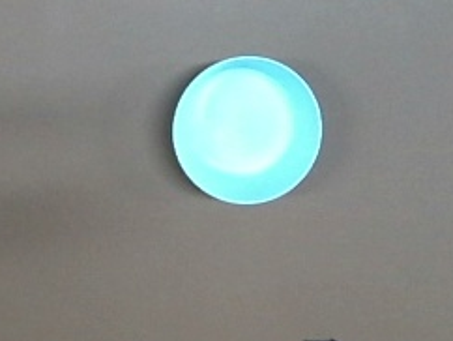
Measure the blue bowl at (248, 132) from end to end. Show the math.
Real size: about 12.3 cm
Opposite edges: (171, 131), (322, 131)
Size in pixels = 322 - 171 = 151 px
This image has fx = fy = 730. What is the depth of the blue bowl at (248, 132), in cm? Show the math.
Depth = focal length * real size / size in pixels = 730 * 12.3 / 151 = 59.5 cm
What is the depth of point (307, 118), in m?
0.593
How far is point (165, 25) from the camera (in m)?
0.611
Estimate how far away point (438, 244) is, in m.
0.632
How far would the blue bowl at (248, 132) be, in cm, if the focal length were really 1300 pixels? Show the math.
Depth = focal length * real size / size in pixels = 1300 * 12.3 / 151 = 105.9 cm
